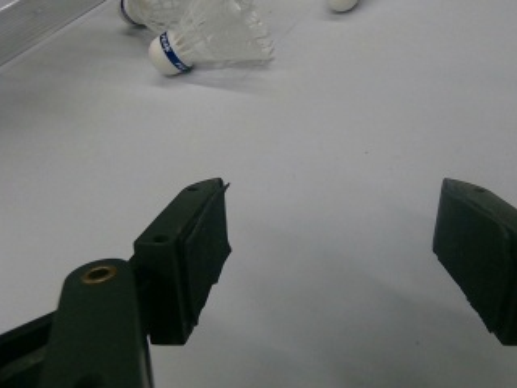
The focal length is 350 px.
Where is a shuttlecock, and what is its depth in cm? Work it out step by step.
Location: (218, 34)
Edge pixels: (152, 42), (264, 25)
Apparent span = √((264 - 152)² + (42 - 25)²) = 113 px
Physical span ≈ 7.5 cm
Depth = focal length × physical span / apparent span = 350 × 7.5 / 113 = 23.2 cm
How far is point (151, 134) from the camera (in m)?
0.20
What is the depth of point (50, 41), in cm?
33.0
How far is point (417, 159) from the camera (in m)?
0.16
